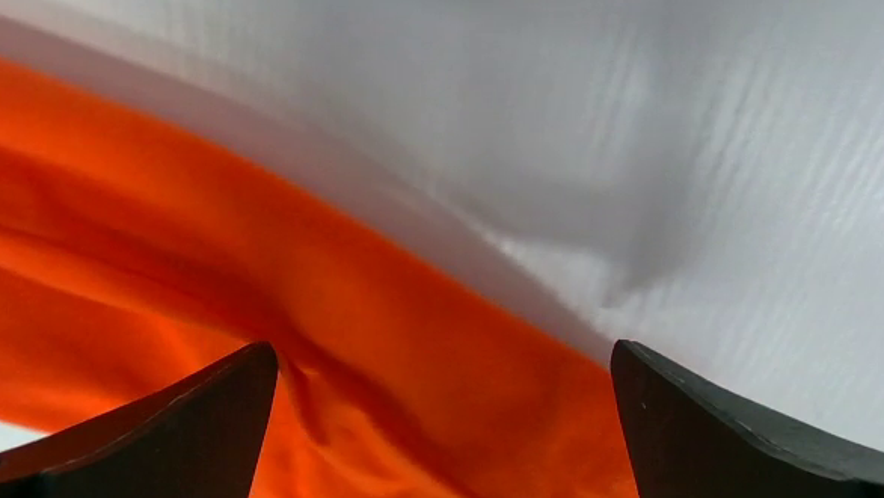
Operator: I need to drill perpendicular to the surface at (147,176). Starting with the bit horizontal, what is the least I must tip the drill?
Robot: 71 degrees.
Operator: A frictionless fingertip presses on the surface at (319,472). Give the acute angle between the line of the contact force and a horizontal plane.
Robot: 76 degrees.
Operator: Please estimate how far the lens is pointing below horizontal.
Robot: 62 degrees.
